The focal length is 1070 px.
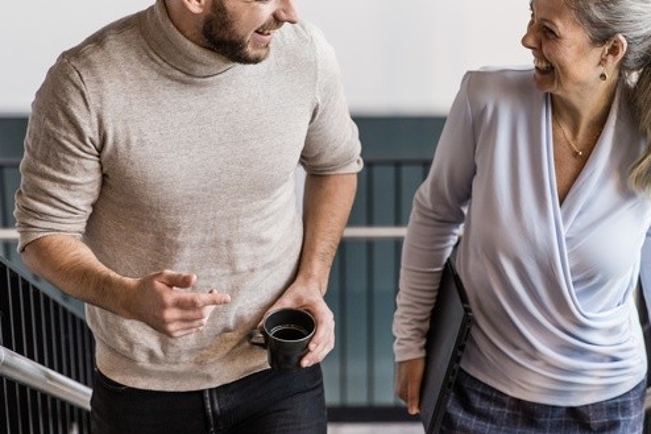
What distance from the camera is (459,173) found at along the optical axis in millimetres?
1865

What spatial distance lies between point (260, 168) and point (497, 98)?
1.37 ft

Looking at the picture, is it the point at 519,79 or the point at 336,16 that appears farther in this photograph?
the point at 336,16

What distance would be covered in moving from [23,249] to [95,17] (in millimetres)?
2533

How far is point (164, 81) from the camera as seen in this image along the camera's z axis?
1.74 metres

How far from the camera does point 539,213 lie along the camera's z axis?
5.83 feet

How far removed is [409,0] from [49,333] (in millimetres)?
2084

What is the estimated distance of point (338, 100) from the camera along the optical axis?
6.43 ft

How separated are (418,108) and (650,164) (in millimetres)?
2476

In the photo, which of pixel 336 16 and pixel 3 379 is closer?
pixel 3 379

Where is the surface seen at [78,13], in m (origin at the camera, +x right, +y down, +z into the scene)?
(-0.97, -0.79, 4.17)

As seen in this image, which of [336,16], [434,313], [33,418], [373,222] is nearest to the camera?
[434,313]

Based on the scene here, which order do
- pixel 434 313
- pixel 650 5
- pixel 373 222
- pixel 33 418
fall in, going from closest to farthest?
1. pixel 650 5
2. pixel 434 313
3. pixel 33 418
4. pixel 373 222

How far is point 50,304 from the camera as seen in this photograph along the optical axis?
2608 millimetres

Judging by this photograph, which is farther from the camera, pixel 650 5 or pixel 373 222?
pixel 373 222

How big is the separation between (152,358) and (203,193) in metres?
0.32

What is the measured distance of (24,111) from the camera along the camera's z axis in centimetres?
430

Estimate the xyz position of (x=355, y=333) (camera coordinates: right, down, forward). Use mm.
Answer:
(147, 570, 5289)

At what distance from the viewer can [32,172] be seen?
1.76 metres

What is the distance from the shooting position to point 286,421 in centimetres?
200

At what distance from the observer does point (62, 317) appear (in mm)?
2751

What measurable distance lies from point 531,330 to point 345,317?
10.8ft

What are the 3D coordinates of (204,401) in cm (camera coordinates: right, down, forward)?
(-21, 33, 192)
